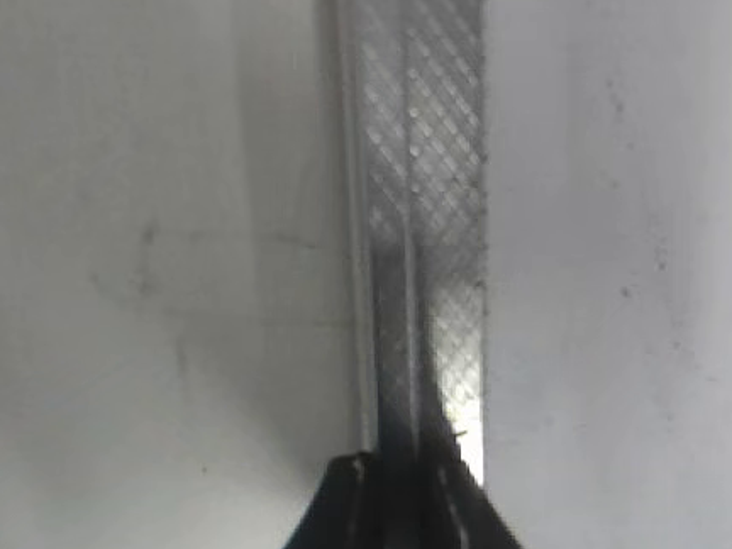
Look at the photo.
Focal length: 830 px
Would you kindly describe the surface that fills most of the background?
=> A pale grey, scuffed surface
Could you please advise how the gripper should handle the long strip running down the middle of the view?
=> Approach it slowly and grip it gently by its sides, so that it isn't bent or scratched.
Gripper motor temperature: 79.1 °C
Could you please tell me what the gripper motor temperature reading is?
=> The gripper motor temperature reads 79.1 °C.
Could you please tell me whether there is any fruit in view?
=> No, there isn't any fruit in view.
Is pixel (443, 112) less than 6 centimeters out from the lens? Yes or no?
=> no
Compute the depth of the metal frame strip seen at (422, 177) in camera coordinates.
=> 11.0 centimeters or so.
